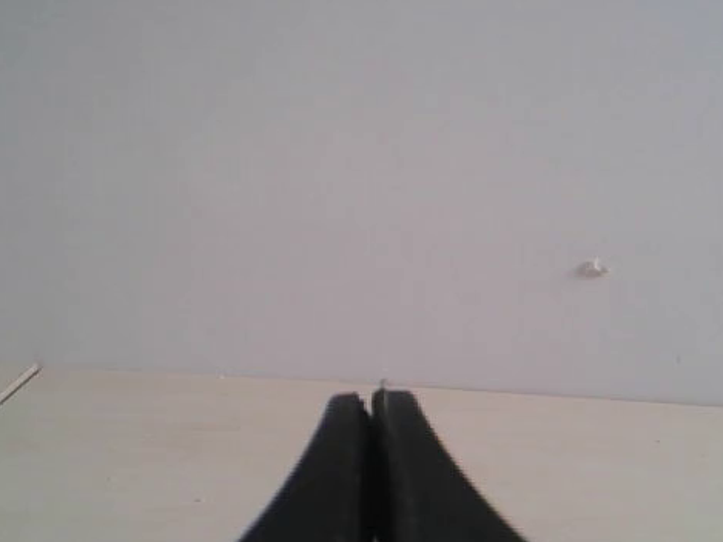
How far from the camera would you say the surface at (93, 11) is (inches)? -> About 24.5 inches.
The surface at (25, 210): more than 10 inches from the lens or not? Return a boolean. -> true
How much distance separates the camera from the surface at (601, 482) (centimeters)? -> It's roughly 57.9 centimeters from the lens.
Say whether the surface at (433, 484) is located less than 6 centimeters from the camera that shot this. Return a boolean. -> false
